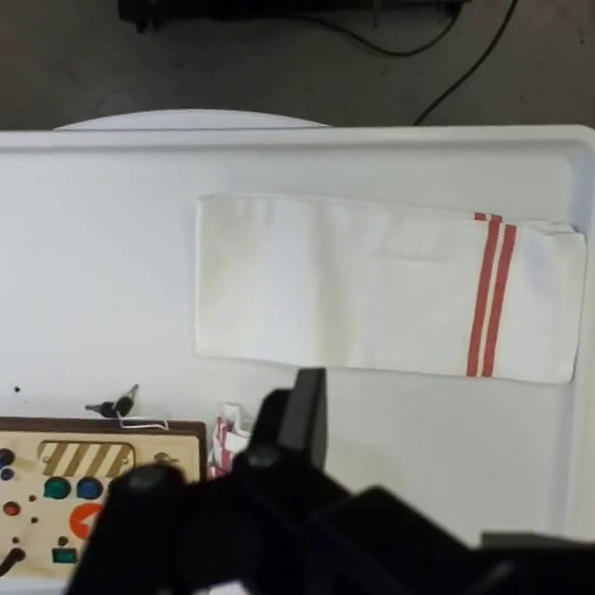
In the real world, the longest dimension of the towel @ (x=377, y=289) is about 33.2 cm.
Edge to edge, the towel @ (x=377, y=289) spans 14.9 cm.
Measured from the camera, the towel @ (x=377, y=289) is 57.4 cm away.
